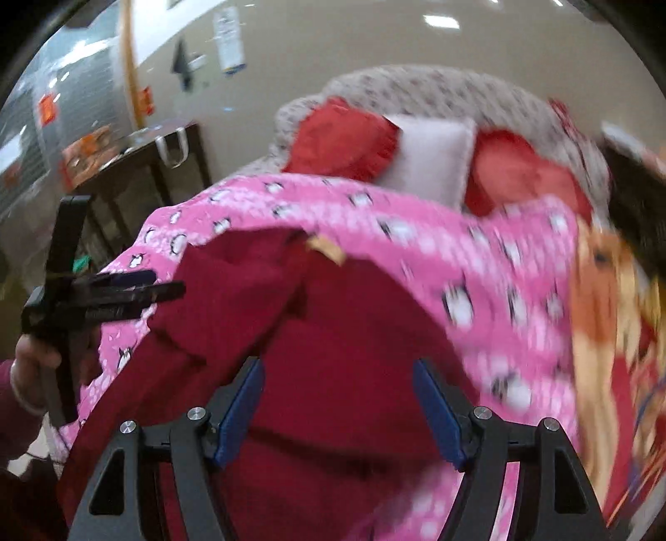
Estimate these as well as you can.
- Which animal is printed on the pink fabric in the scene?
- Penguins
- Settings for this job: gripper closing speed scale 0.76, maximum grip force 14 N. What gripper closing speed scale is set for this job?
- The gripper closing speed scale is set to 0.76.
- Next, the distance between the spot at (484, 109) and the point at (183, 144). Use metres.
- 1.753 meters.
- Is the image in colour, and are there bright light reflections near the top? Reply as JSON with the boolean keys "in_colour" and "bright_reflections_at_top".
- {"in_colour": true, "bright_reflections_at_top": true}
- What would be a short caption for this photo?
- Robot gripper over dark red clothing
